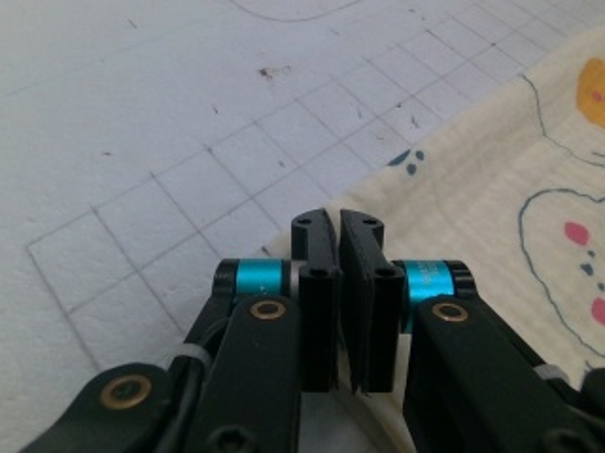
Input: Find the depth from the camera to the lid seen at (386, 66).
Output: I don't see the lid anywhere in the frame.
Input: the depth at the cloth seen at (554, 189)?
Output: It's about 136 millimeters away.
